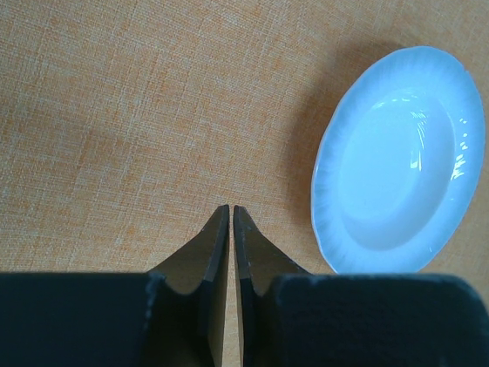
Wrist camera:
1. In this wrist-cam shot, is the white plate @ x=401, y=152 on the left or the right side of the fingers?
Right.
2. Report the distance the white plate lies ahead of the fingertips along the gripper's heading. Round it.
6 inches.
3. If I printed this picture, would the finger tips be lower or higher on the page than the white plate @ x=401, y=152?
Lower.
